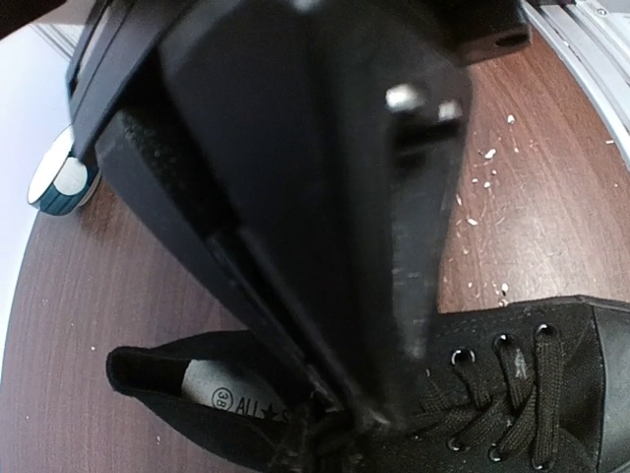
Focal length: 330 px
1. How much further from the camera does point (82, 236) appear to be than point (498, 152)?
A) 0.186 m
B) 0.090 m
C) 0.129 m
C
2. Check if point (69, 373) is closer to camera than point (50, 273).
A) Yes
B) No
A
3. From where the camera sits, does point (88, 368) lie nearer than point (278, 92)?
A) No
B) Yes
A
